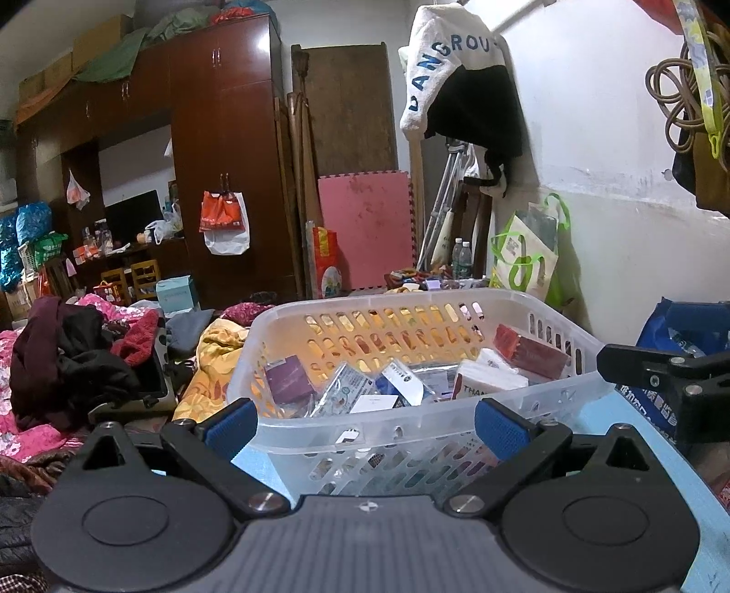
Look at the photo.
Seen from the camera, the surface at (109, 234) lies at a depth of 2.22 meters.
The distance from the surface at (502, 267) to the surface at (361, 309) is 0.85 meters.
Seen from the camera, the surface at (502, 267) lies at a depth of 1.04 meters.
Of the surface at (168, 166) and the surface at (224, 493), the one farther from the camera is the surface at (168, 166).
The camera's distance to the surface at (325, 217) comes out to 2.58 meters.
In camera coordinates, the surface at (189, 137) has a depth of 1.87 meters.
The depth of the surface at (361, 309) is 0.34 meters.
